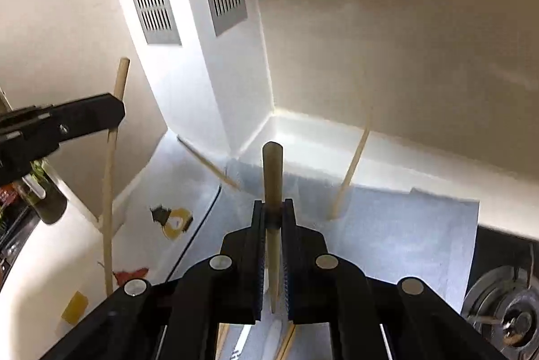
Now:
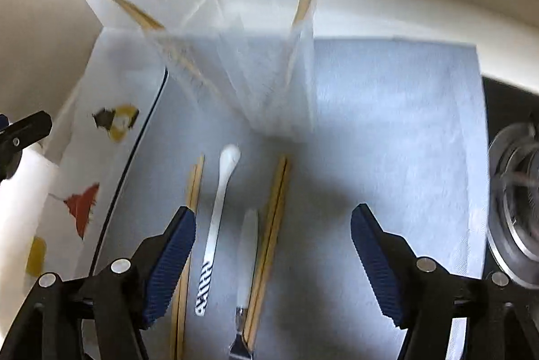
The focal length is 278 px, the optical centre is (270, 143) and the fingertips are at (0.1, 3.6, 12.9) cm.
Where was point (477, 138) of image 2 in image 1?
[457, 286]
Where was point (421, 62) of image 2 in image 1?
[430, 215]
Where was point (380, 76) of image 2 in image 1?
[394, 227]
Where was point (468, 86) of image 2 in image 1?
[463, 241]
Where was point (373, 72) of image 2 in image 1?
[390, 222]
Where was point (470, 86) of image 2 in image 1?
[465, 240]
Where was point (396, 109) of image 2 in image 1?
[402, 256]
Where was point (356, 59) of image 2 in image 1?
[377, 206]
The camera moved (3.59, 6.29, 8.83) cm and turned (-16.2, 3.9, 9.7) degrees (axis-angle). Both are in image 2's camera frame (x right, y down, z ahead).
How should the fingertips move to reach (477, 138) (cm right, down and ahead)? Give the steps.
Match in image 1: (457, 286)
Lens distortion: too large to triangulate
Estimated depth ≈ 21.4 cm
Right of the camera ≈ 20.0 cm
Down from the camera ≈ -0.5 cm
Offset = (right, down, depth) - fingertips = (20.0, -0.5, 21.4) - (0.1, 3.6, 12.9) = (19.9, -4.1, 8.5) cm
Between the fingers? no
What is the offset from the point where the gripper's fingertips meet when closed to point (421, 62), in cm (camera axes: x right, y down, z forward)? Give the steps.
Match in image 1: (430, 215)
Lens distortion: too large to triangulate
Estimated depth ≈ 28.3 cm
Right of the camera ≈ 17.8 cm
Down from the camera ≈ -9.6 cm
Offset = (right, down, depth) - fingertips = (17.8, -9.6, 28.3) - (0.1, 3.6, 12.9) = (17.7, -13.2, 15.4) cm
Between the fingers? no
